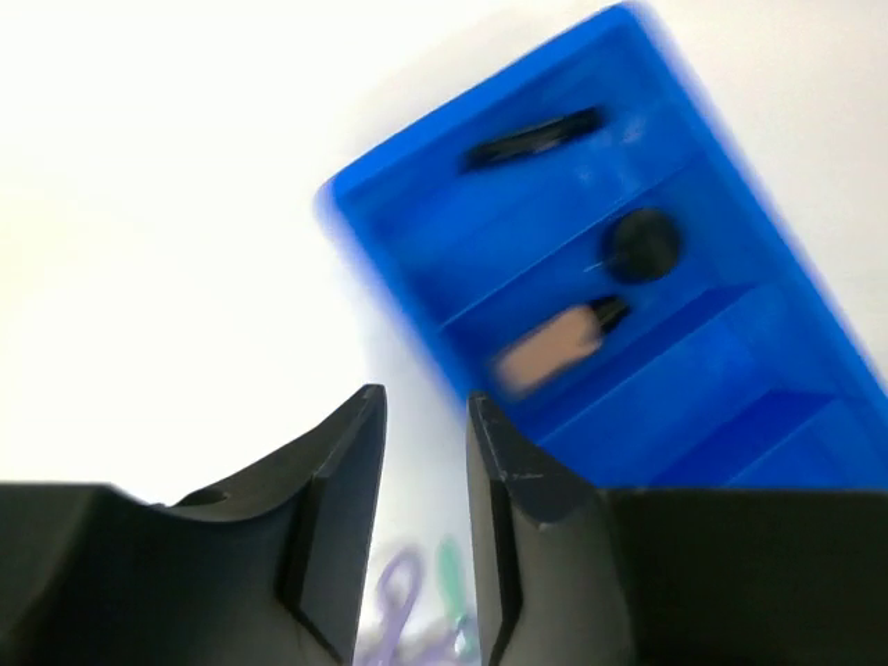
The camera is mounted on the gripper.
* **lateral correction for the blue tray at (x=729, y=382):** 8 inches right
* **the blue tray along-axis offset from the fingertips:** 5 inches
